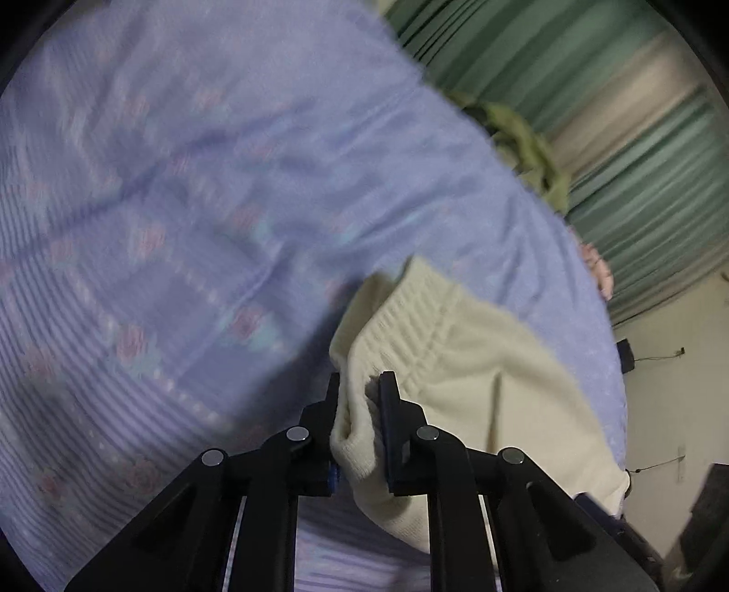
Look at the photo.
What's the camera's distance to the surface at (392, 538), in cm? That's 13.1 centimetres.
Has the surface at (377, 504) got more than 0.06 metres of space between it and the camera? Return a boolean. true
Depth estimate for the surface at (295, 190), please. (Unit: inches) Approximately 7.2 inches.
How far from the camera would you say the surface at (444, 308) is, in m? It's roughly 0.175 metres from the lens.
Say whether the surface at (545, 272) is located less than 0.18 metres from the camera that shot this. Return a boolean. false
